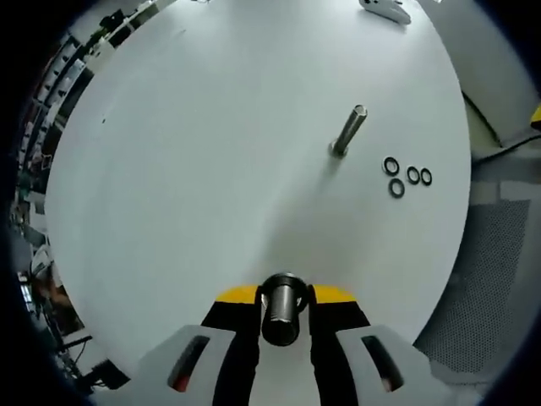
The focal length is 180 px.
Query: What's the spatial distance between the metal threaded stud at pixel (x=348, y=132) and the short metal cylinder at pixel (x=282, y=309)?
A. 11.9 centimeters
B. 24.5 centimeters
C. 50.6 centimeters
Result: A. 11.9 centimeters
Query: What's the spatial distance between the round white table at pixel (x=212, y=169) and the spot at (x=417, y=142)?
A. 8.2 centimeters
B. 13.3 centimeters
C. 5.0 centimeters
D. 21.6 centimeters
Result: D. 21.6 centimeters
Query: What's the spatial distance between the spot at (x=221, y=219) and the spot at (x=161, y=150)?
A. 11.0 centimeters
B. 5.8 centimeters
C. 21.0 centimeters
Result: A. 11.0 centimeters
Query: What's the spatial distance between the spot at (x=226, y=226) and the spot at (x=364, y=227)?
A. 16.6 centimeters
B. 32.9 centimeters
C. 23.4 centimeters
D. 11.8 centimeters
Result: D. 11.8 centimeters
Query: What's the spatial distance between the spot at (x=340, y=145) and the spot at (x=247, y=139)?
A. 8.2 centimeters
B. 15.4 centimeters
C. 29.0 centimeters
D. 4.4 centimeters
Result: A. 8.2 centimeters
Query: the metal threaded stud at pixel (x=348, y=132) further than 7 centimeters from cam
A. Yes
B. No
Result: A. Yes
